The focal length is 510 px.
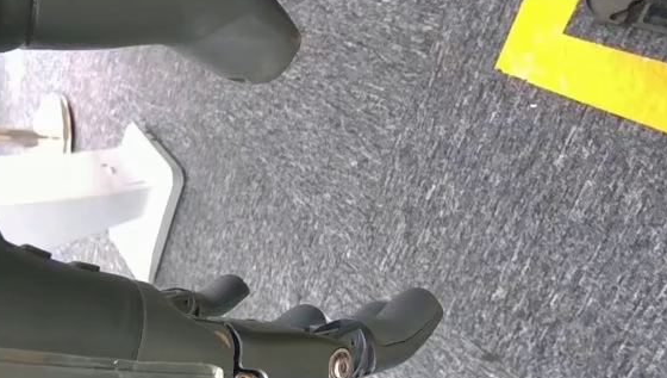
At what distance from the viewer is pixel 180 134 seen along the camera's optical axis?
1.196 meters

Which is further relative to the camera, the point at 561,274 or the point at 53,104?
the point at 53,104

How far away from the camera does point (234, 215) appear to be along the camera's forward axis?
1029 millimetres

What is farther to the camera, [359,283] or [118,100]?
[118,100]

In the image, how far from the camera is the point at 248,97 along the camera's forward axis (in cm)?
98.4

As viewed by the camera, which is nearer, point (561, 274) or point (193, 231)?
point (561, 274)

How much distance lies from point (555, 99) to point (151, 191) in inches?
37.73

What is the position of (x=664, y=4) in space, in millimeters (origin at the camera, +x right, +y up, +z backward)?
(292, 164, -470)

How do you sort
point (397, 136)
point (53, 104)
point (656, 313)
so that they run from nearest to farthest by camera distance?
point (656, 313), point (397, 136), point (53, 104)

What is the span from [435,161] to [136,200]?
2.673 feet

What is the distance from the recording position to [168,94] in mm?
1243

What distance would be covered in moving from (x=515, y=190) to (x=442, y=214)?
0.339ft

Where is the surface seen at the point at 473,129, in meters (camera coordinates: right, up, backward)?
(0.167, 0.072, -0.630)

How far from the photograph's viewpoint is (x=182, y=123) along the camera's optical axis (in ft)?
3.899

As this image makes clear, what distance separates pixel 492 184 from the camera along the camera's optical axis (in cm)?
61.4

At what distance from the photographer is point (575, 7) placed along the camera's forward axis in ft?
1.779

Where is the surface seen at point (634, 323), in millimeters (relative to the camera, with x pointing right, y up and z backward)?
(287, -129, -509)

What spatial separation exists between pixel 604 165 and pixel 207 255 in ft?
2.671

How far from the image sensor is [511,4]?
0.593 meters

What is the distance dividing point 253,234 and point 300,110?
0.870ft

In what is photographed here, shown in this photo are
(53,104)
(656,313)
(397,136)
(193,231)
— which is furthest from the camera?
(53,104)

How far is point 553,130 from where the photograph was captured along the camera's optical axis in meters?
0.561

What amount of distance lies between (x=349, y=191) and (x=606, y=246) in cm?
36.5
